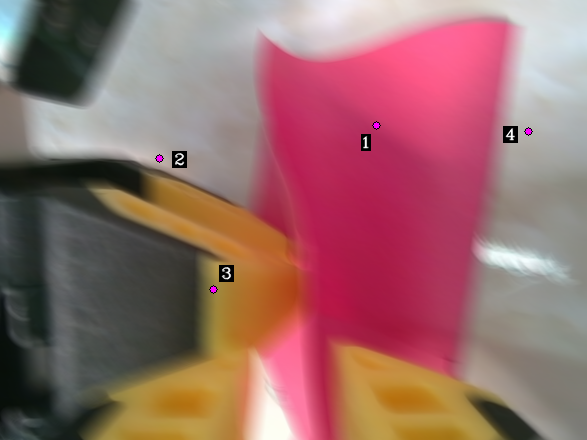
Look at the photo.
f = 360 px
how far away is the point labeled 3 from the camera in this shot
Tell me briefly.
The depth of the point labeled 3 is 3.2 inches.
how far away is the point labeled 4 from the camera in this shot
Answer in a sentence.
The point labeled 4 appears at a camera distance of 3.8 inches.
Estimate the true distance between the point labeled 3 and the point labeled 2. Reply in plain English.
Straight-line distance, the point labeled 3 to the point labeled 2: 6.4 inches.
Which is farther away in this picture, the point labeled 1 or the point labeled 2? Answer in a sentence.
Between the point labeled 1 and the point labeled 2, the one lying at greater depth is the point labeled 2.
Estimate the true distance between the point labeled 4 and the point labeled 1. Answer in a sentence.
Measured in 3D, the distance from the point labeled 4 to the point labeled 1 is 1.8 inches.
